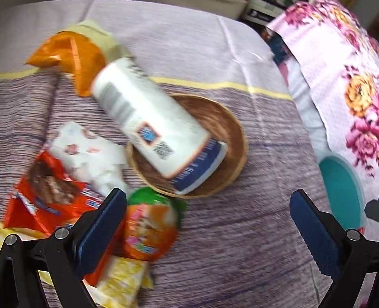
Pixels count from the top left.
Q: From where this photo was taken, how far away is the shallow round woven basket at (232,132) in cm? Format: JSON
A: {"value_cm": 19.0}
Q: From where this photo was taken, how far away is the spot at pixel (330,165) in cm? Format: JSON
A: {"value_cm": 40.2}
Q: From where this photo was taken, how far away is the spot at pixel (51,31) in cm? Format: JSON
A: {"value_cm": 21.5}
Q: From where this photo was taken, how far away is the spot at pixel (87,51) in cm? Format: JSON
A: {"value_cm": 15.8}
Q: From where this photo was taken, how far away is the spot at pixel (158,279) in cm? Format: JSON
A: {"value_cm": 15.5}
